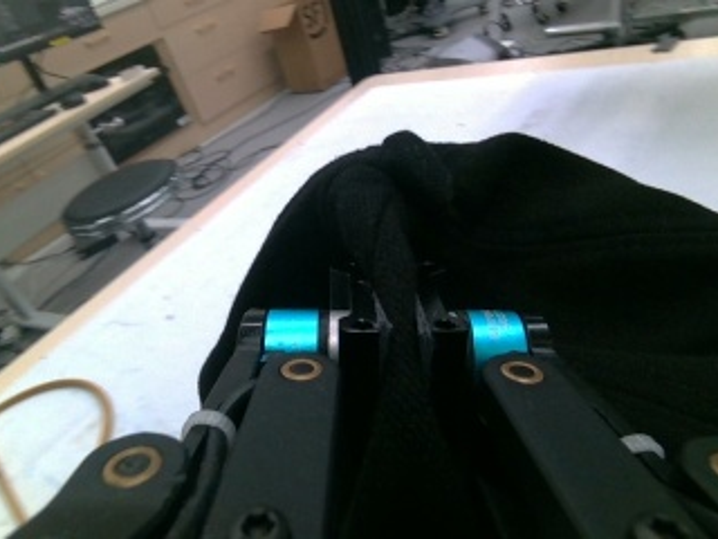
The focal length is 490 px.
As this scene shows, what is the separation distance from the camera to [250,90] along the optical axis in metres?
3.149

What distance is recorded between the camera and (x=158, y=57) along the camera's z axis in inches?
104.31

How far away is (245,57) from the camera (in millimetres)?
3066

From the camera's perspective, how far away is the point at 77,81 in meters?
1.675

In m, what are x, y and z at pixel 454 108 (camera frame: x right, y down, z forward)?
(0.119, -0.201, 0.616)

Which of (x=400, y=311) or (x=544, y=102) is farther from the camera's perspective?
(x=544, y=102)

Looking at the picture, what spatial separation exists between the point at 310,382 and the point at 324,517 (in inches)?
0.88

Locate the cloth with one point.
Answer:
(588, 225)

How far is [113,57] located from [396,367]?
2937 mm

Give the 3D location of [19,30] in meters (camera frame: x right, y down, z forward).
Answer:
(-1.122, -0.789, 1.543)

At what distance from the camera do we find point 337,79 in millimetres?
3182

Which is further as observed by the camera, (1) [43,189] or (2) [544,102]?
(1) [43,189]

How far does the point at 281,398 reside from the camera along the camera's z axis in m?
0.065

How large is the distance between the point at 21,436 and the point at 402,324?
1.262ft

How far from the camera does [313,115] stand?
278.9 cm

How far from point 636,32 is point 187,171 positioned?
2347 millimetres

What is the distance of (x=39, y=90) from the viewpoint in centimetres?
176.3

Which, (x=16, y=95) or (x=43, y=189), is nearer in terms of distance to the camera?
(x=43, y=189)
